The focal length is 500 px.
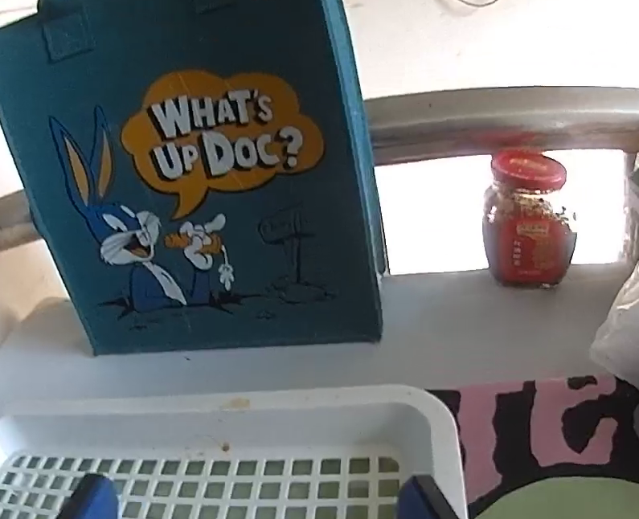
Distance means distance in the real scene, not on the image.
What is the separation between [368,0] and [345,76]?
1.18 meters

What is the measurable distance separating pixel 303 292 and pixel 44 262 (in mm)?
409

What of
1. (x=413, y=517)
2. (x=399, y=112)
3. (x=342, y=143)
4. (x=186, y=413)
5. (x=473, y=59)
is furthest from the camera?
(x=473, y=59)

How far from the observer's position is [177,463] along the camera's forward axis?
0.863 ft

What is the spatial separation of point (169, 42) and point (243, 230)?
146 millimetres

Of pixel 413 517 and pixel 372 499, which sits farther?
pixel 372 499

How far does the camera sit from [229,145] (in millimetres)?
330

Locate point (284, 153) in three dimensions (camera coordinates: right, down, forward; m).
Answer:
(-0.022, -0.071, 0.323)

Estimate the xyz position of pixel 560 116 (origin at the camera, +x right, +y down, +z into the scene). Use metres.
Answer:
(0.209, -0.130, 0.380)

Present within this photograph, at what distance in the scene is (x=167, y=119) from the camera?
32.7cm

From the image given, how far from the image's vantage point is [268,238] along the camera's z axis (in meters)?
0.35

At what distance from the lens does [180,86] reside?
1.035ft

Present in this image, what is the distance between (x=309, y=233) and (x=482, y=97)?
19.9 cm

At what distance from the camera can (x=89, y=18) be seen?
292 millimetres

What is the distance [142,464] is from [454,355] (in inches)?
8.72

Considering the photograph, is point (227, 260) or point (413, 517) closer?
point (413, 517)

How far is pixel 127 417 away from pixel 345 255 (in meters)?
0.18

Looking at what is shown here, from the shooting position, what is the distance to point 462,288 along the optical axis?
407 millimetres

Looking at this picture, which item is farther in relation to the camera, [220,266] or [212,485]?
[220,266]

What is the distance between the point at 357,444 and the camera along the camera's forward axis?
256 millimetres

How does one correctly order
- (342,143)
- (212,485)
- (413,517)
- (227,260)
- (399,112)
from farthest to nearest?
(399,112) → (227,260) → (342,143) → (212,485) → (413,517)

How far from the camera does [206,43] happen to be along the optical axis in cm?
29.9

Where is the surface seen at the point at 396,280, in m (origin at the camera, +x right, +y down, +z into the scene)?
(0.068, 0.018, 0.433)
